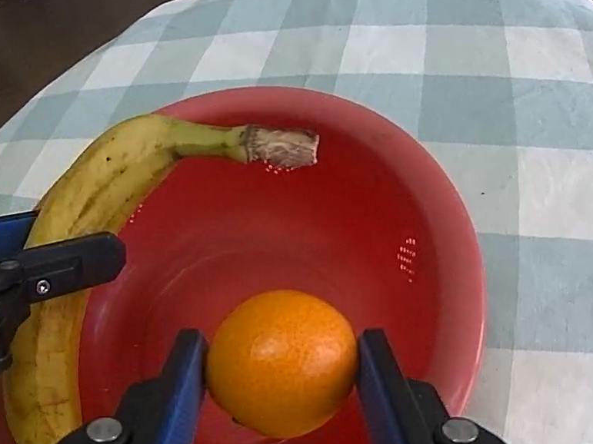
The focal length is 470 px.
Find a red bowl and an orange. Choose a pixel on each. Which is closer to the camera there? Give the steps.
Red bowl: at (369, 228), depth ≈ 18.8 cm
Orange: at (284, 360), depth ≈ 10.5 cm
Comparison: 10.5 < 18.8
Closer: orange
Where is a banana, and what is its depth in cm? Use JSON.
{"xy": [113, 177], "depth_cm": 16.4}
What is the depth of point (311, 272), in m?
0.21
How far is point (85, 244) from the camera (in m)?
0.16
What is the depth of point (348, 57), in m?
0.29
